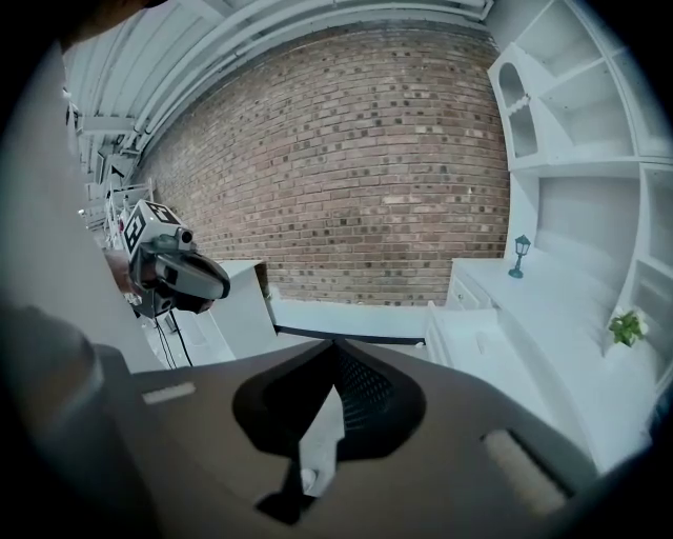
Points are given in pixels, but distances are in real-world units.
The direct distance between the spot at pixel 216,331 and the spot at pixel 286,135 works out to 1397 mm.
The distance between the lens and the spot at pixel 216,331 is 859 mm.
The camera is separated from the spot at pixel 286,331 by 1431 mm.
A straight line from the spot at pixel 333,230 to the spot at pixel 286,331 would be 1065 mm long.
